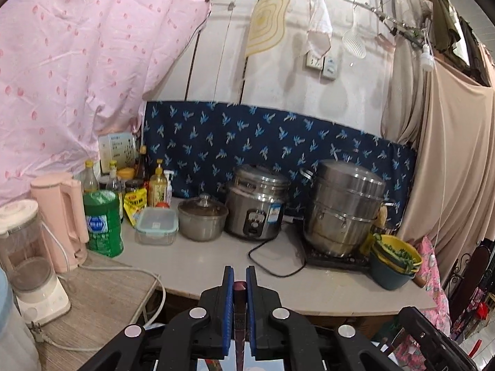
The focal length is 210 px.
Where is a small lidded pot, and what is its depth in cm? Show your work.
Pixel: (203, 217)
Opposite edges: (178, 220), (226, 216)
Size in the image = sqrt((226 - 178)**2 + (220 - 216)**2) = 48 px
Actual size ~ 17.6 cm
Distance from the camera = focal length * actual size / size in the image = 210 * 17.6 / 48 = 77.0 cm
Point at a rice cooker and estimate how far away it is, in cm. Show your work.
Pixel: (257, 203)
Opposite edges: (226, 197), (284, 210)
Size in the image = sqrt((284 - 226)**2 + (210 - 197)**2) = 59 px
Actual size ~ 22.3 cm
Distance from the camera = focal length * actual size / size in the image = 210 * 22.3 / 59 = 79.4 cm
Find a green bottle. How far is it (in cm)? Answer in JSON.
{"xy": [103, 222], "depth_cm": 50.3}
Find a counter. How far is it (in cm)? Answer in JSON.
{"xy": [211, 265], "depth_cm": 64.5}
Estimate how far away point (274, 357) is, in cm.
6.6
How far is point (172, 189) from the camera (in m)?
1.080
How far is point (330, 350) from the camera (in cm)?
6.3
